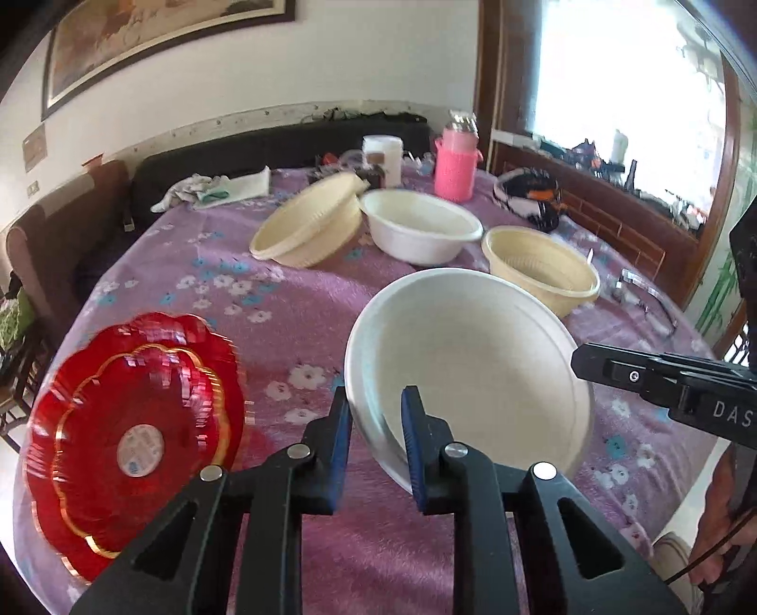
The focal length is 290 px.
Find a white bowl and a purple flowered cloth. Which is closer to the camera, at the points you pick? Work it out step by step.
White bowl: pixel (421, 240), depth ≈ 28.7 cm
Purple flowered cloth: pixel (377, 556), depth ≈ 11.2 cm
Compare the depths: 11.2 < 28.7
Closer: purple flowered cloth
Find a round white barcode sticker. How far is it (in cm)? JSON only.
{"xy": [143, 443], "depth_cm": 14.5}
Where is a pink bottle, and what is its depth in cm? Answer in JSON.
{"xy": [458, 156], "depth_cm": 47.6}
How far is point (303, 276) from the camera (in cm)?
29.9
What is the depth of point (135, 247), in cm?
37.1
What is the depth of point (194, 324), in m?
0.181
